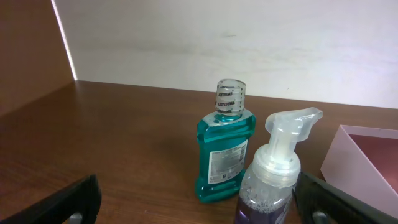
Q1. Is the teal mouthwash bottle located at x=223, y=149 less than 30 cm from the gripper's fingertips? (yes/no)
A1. Yes

